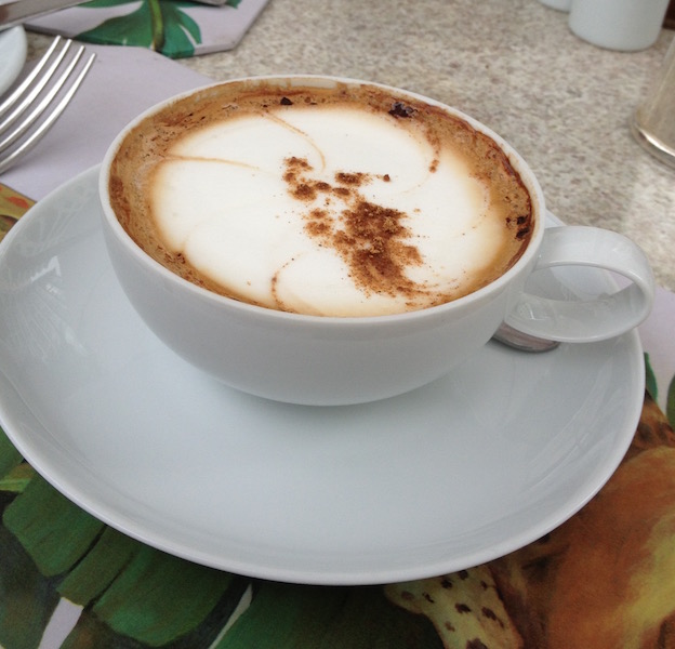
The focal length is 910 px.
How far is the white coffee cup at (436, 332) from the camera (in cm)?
21.2
